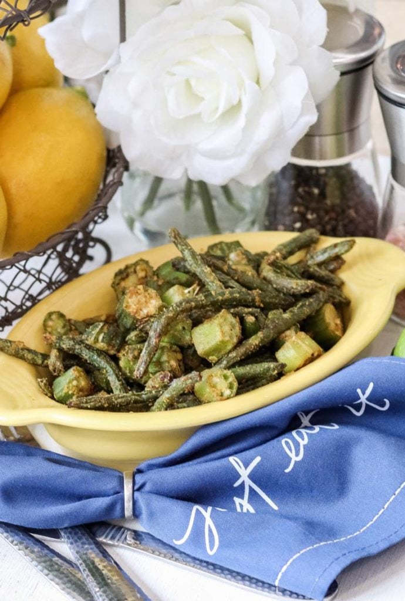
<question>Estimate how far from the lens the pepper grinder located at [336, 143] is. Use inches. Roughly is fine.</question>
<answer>I'd estimate 33 inches.</answer>
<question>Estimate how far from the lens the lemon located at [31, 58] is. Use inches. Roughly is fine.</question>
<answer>I'd estimate 31 inches.</answer>
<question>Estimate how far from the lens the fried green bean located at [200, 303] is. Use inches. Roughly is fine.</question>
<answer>I'd estimate 28 inches.</answer>
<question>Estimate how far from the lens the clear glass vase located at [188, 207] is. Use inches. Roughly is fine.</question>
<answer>I'd estimate 34 inches.</answer>
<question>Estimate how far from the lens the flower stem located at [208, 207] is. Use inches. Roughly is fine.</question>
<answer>I'd estimate 33 inches.</answer>
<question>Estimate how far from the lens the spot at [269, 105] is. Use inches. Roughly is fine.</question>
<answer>I'd estimate 29 inches.</answer>
